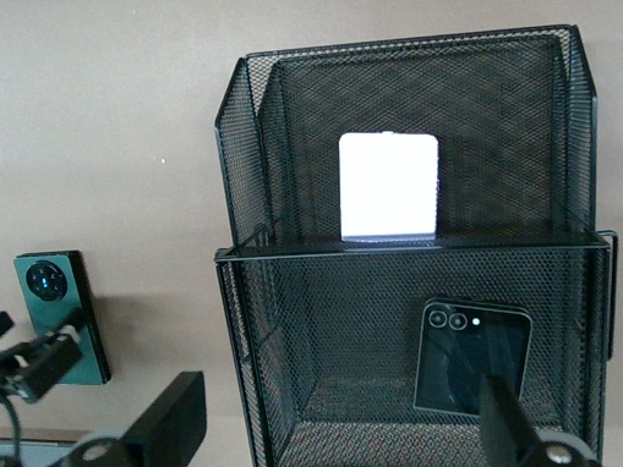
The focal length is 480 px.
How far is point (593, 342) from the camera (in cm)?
31.0
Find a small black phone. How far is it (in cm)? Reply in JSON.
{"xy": [469, 340], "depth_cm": 31.3}
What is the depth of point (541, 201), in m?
0.424
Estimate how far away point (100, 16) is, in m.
0.439
